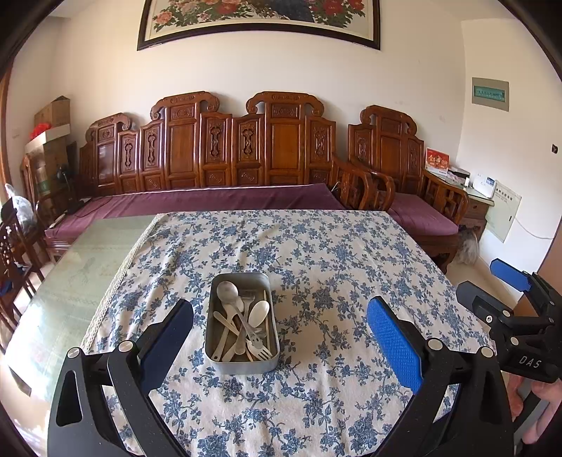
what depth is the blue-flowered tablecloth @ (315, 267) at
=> ~567 millimeters
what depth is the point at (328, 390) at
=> ~295 millimeters
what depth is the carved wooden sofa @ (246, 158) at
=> ~1352 millimeters
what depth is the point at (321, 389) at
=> ~297 millimeters
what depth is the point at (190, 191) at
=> ~1289 millimeters
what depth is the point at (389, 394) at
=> ~275 millimeters
